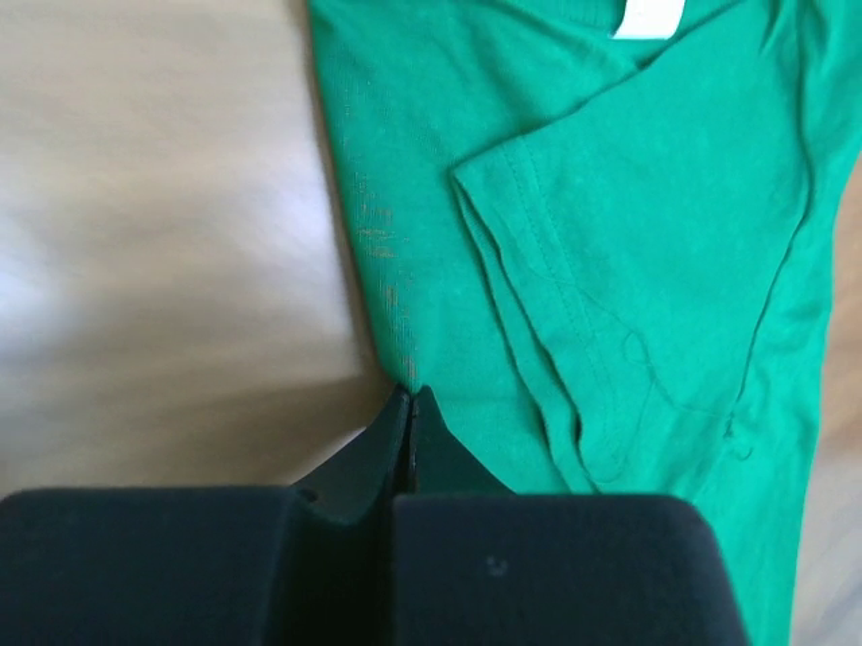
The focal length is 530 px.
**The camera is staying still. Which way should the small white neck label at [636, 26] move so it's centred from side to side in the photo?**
left

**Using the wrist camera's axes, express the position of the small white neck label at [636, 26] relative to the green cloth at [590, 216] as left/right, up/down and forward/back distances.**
0.014 m to the right, 0.062 m up and 0.004 m back

